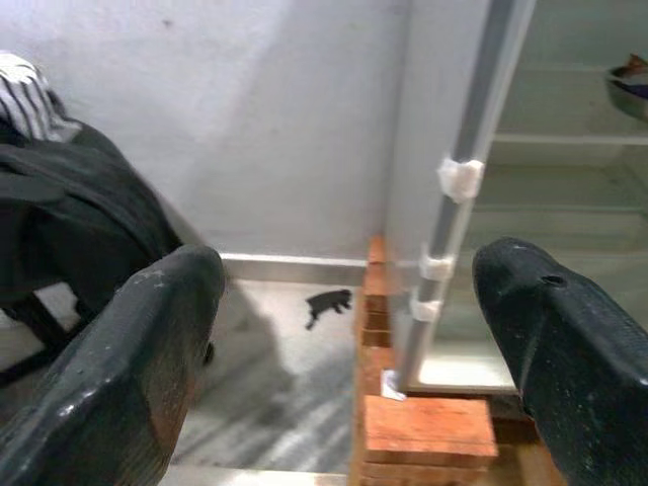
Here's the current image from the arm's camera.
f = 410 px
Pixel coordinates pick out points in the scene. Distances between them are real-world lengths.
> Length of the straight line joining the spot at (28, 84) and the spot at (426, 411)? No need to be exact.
roughly 0.83 meters
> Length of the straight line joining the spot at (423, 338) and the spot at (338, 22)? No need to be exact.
roughly 0.55 meters
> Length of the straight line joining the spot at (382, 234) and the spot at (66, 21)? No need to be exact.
roughly 0.76 meters
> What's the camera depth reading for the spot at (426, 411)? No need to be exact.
roughly 0.67 meters
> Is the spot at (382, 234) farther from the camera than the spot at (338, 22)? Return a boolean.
true
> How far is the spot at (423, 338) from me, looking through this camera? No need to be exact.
roughly 0.57 meters
